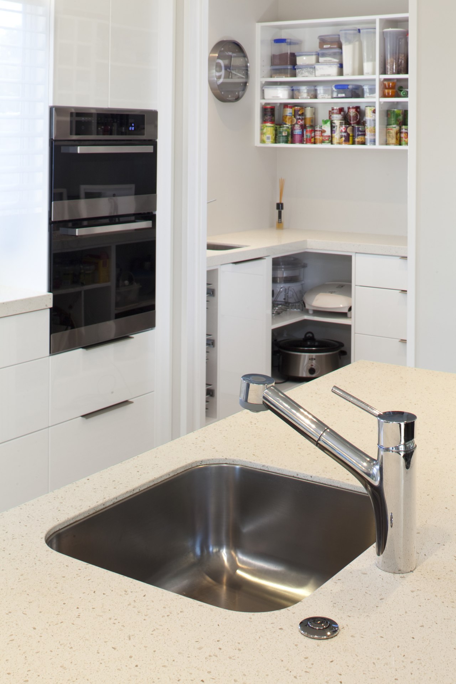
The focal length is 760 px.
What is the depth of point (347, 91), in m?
4.379
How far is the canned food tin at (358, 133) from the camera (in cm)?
438.7
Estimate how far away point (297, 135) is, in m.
4.602
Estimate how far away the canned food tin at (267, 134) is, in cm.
464.5
